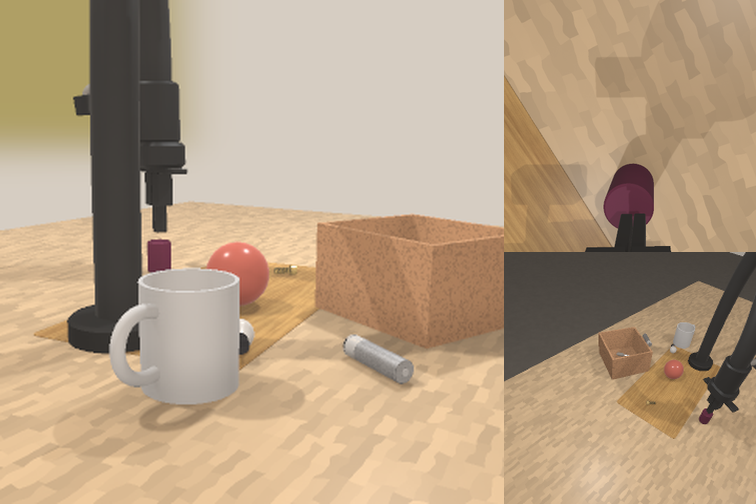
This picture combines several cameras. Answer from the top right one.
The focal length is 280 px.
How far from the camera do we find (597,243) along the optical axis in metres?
0.217

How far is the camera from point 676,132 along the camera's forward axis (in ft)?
0.649

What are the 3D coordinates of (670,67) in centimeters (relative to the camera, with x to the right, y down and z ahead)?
(2.9, -4.1, 19.0)

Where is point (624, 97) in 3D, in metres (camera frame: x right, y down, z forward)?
(-0.004, -0.021, 0.196)

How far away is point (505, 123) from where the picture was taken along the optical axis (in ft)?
0.677

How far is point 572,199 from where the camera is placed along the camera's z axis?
0.213 metres

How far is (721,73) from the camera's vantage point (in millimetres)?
188

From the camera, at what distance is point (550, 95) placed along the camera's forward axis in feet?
0.658

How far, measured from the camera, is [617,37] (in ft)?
0.621

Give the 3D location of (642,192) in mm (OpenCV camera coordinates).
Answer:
(8, 39, 165)

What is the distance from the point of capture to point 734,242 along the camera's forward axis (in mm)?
209

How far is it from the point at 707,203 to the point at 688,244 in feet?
0.118

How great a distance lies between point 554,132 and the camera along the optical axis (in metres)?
0.205
